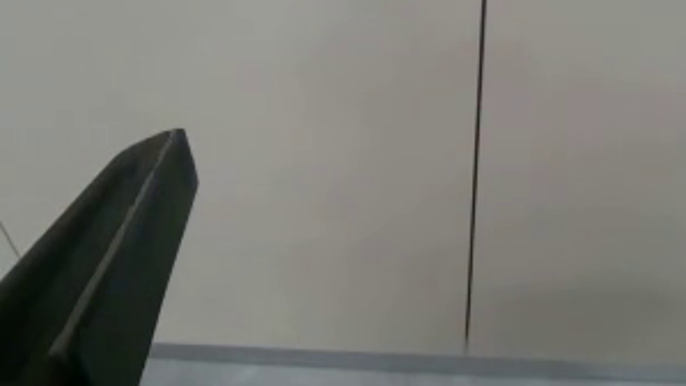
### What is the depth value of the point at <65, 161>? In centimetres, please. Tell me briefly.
Relative to the camera, the point at <65, 161> sits at a depth of 59 centimetres.

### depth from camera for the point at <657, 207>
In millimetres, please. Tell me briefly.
Measured from the camera, the point at <657, 207> is 552 millimetres away.

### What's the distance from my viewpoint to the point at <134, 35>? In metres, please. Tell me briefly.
From where the picture was taken, the point at <134, 35> is about 0.50 metres away.

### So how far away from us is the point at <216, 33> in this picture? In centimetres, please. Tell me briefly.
The camera is separated from the point at <216, 33> by 49 centimetres.

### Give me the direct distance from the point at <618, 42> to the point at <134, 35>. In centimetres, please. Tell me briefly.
Straight-line distance, the point at <618, 42> to the point at <134, 35>: 32 centimetres.

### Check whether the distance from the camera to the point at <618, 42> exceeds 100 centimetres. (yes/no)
No.

